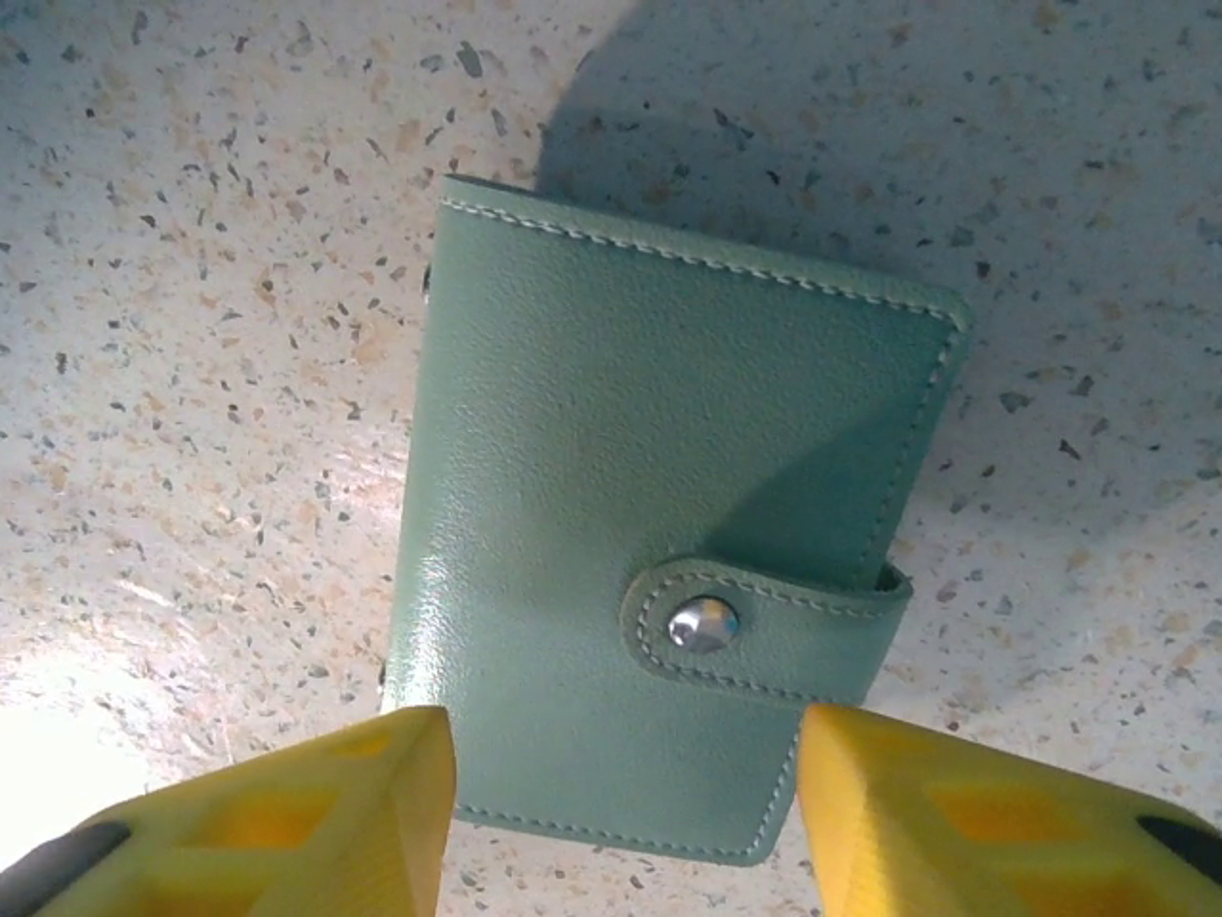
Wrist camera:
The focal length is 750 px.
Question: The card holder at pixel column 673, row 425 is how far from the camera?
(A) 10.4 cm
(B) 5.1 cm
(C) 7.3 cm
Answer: A

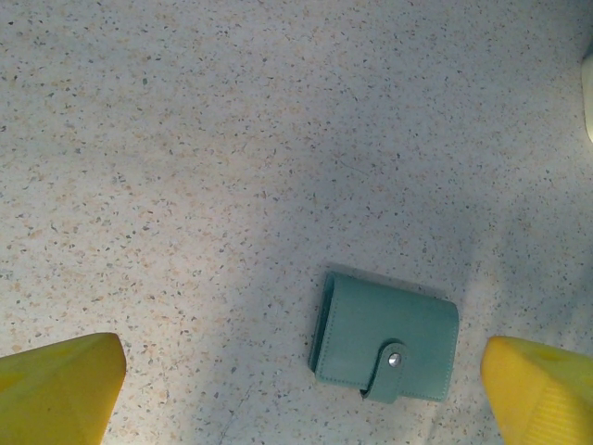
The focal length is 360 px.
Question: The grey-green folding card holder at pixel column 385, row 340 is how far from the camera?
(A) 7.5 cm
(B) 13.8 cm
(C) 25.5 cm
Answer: C

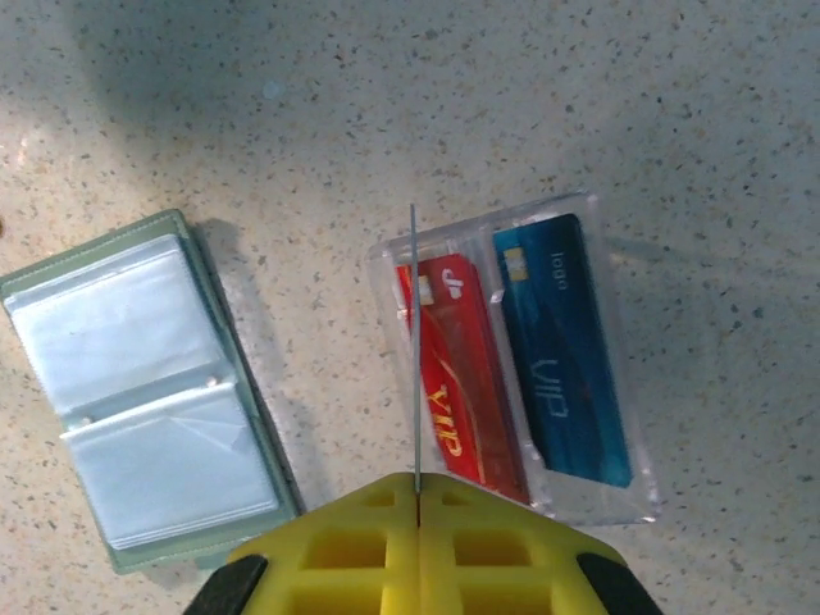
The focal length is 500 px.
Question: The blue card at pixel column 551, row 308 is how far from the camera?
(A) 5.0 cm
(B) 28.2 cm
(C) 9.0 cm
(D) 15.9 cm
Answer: D

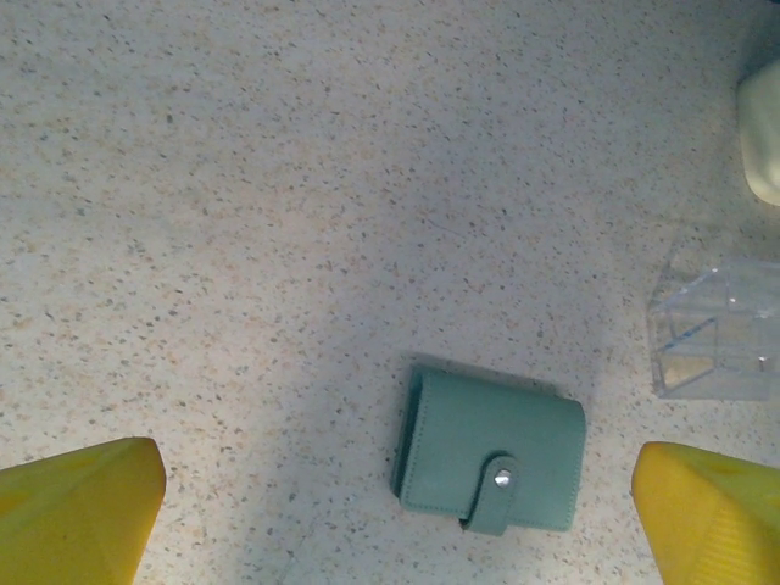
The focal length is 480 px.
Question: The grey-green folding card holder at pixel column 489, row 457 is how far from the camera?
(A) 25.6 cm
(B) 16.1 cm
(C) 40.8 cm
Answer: A

